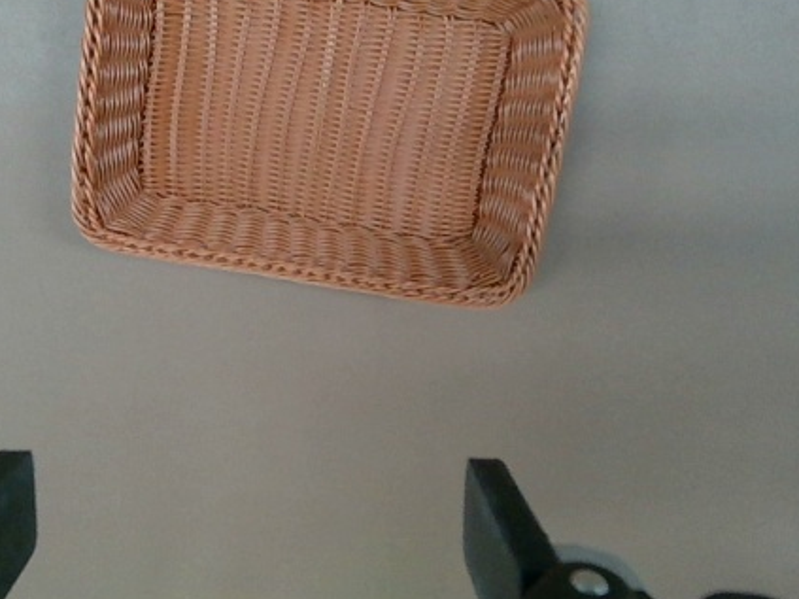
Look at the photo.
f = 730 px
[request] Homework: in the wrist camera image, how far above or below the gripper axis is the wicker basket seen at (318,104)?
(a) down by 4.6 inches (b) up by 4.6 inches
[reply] b
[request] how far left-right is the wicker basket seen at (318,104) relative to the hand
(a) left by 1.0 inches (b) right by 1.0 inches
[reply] b
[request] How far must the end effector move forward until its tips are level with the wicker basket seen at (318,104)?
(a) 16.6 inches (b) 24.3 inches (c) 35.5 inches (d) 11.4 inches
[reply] a
